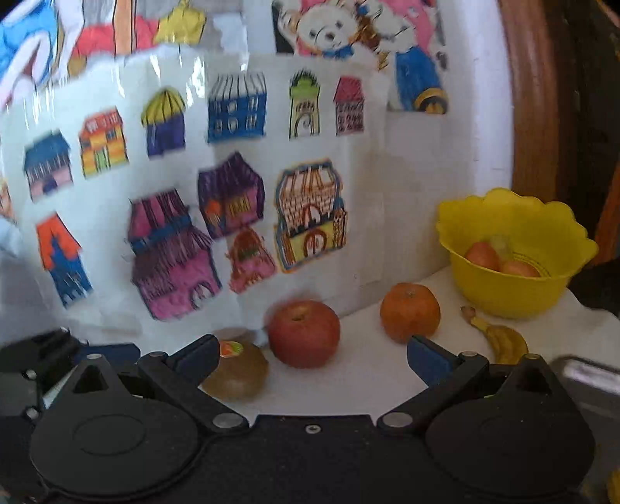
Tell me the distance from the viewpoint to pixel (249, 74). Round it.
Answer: Approx. 0.20 metres
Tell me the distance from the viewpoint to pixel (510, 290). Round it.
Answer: Approx. 0.25 metres
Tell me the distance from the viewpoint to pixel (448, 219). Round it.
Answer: Approx. 0.36 metres
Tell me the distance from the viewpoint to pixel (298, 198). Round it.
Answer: Approx. 0.27 metres
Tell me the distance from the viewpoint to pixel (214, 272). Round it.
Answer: Approx. 0.25 metres
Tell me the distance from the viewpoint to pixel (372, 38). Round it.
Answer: Approx. 0.24 metres
